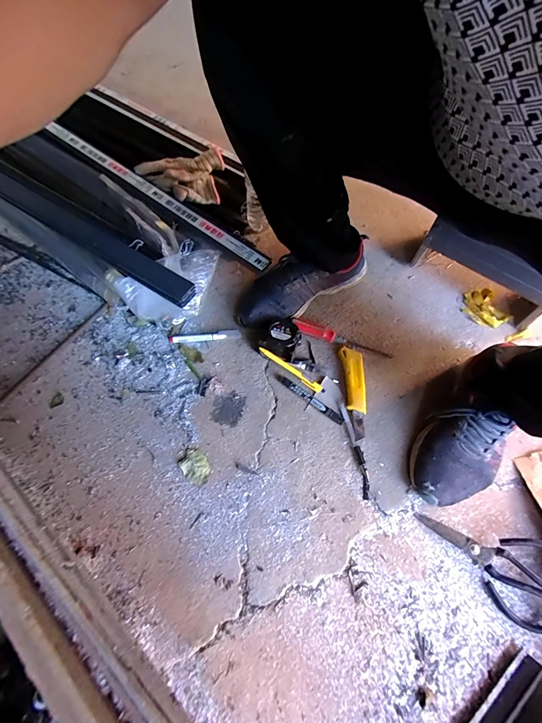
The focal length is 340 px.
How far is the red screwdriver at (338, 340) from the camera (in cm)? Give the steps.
Opposite edges: (293, 323), (392, 357)
True size parallel to the image plane ≈ 19.6 cm
Size in pixels = √((392 - 293)² + (357 - 323)²) = 105 px
Depth = focal length · true size / size in pixels = 340 · 19.6 / 105 = 63.5 cm
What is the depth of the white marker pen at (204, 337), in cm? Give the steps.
Opposite edges: (169, 341), (241, 334)
True size parallel to the image plane ≈ 13.7 cm
Size in pixels = √((241 - 169)² + (341 - 334)²) = 72 px
Depth = focal length · true size / size in pixels = 340 · 13.7 / 72 = 64.7 cm
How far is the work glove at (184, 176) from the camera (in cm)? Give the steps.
Opposite edges: (135, 173), (221, 153)
True size parallel to the image plane ≈ 20.0 cm
Size in pixels = √((221 - 135)² + (173 - 153)²) = 88 px
Depth = focal length · true size / size in pixels = 340 · 20.0 / 88 = 77.3 cm
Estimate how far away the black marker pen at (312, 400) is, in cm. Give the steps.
Opposite edges: (277, 374), (343, 422)
True size parallel to the image plane ≈ 14.1 cm
Size in pixels = √((343 - 277)² + (422 - 374)²) = 82 px
Depth = focal length · true size / size in pixels = 340 · 14.1 / 82 = 58.5 cm
